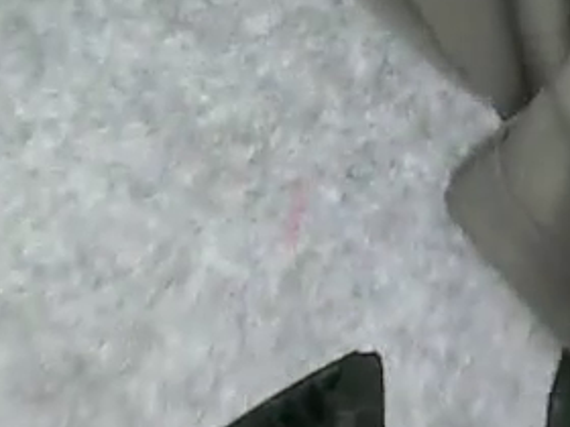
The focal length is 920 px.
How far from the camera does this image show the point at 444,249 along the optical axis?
7.48 inches

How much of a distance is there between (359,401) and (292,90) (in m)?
0.079

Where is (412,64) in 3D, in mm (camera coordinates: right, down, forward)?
(25, -30, 181)

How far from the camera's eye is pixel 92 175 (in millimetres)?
191

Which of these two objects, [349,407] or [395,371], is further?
[395,371]

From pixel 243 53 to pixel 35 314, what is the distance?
0.225 ft

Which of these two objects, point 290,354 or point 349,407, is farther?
point 290,354

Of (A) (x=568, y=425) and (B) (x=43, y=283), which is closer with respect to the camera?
(A) (x=568, y=425)

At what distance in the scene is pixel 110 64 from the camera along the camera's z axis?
185mm

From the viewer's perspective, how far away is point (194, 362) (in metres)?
0.200

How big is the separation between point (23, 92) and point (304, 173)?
0.181ft

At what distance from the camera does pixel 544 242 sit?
18.6 cm

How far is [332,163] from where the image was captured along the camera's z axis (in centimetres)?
18.7

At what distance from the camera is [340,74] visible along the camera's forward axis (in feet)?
0.599

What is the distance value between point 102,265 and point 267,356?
38 mm

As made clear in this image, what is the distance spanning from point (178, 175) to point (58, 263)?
30mm

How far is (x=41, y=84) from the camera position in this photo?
187mm

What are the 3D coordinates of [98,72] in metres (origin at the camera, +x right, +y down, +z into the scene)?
(-0.035, -0.027, 0.186)

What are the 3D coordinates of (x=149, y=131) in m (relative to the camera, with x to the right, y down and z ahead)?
(-0.026, -0.016, 0.188)

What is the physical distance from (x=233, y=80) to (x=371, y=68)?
27 mm

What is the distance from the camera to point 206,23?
182 mm
